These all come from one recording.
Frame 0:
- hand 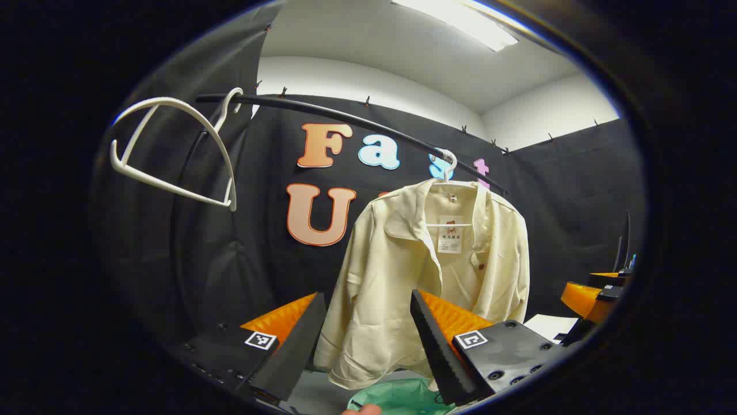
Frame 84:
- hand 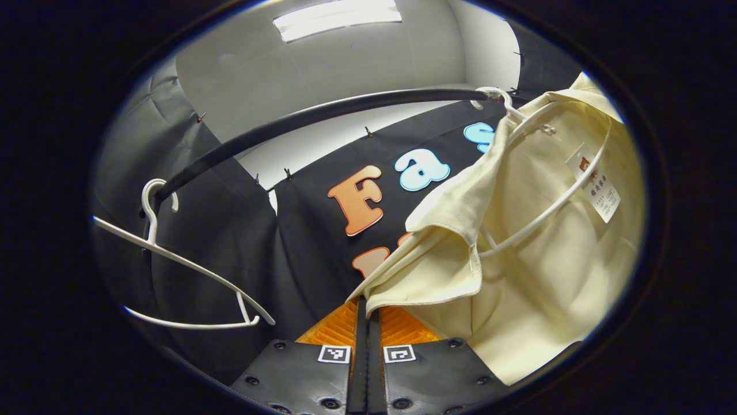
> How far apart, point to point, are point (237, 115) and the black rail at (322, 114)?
1517 millimetres
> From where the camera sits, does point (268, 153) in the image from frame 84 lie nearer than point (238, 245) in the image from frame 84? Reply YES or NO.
NO
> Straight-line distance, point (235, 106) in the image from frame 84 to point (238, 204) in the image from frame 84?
1065 millimetres
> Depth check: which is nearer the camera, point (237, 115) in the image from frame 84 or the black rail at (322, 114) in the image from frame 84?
The black rail at (322, 114) in the image from frame 84
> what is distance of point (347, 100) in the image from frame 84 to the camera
130 millimetres
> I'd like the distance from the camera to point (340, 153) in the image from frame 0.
892 millimetres
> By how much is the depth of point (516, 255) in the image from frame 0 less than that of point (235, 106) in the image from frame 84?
641 millimetres
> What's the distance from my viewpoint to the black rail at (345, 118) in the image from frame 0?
253 millimetres
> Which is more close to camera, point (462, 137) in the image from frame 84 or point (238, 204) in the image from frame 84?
Point (238, 204) in the image from frame 84
